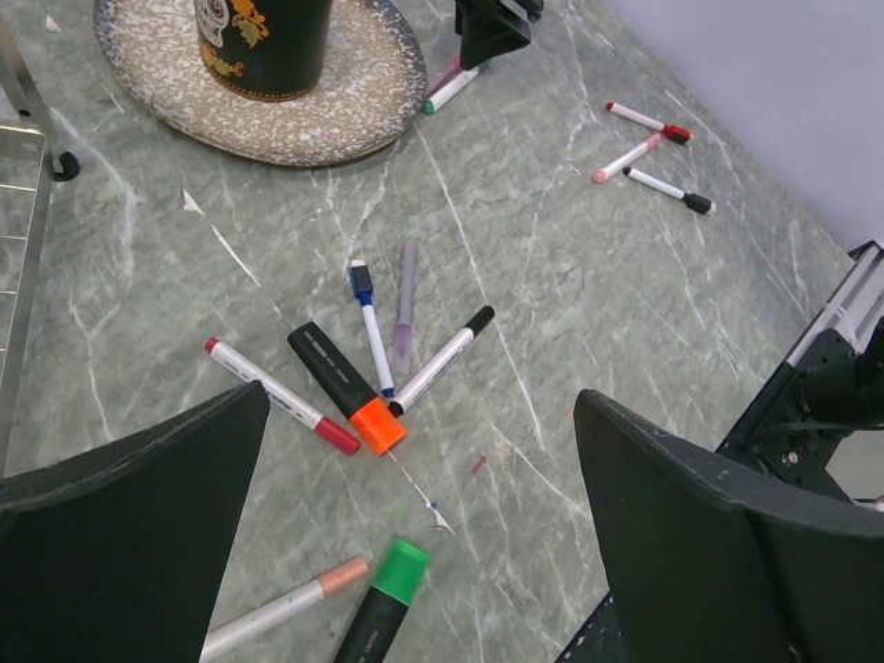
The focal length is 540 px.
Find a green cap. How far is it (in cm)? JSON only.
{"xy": [404, 567], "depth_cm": 33.8}
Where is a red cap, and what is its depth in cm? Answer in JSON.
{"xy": [326, 428], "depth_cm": 36.2}
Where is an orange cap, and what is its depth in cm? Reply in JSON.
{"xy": [376, 424], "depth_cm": 36.8}
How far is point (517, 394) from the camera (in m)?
0.429
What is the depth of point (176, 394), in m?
0.350
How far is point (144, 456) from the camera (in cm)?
9.2
